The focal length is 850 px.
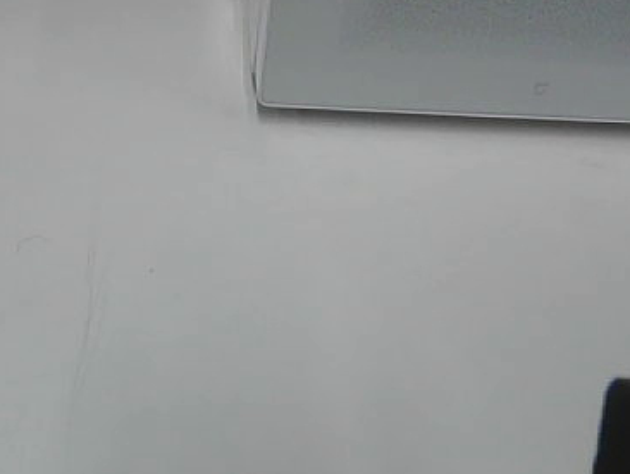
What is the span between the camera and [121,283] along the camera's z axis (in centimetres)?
44.9

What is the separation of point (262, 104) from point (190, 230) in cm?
10.6

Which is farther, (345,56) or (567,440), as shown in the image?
(345,56)

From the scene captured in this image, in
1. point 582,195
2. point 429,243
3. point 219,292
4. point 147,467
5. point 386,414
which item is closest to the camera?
point 147,467

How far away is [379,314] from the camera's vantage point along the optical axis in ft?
1.50

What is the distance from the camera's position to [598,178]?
546 millimetres

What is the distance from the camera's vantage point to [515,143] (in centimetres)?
55.8

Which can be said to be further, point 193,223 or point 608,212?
point 608,212

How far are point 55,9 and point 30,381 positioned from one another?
1.016 feet

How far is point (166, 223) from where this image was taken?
481 millimetres

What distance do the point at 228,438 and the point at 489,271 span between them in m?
0.18

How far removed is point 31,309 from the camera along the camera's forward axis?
0.43 metres

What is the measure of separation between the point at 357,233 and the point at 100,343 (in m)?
0.16

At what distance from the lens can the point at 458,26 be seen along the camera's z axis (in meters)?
0.50

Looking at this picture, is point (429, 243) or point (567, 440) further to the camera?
point (429, 243)

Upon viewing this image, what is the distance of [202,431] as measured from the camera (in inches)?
15.65

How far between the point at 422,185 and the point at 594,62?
12.5 cm

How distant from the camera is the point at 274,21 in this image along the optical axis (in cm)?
49.1

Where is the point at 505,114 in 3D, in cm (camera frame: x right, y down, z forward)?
(12.1, -7.8, 55.2)

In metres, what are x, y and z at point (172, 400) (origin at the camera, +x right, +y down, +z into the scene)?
(-0.069, 0.079, 0.406)

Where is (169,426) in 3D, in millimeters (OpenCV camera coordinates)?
(-69, 89, 397)

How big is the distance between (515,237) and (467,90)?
3.85 inches

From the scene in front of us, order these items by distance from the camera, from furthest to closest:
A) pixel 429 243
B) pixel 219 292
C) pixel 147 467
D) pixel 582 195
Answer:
pixel 582 195
pixel 429 243
pixel 219 292
pixel 147 467
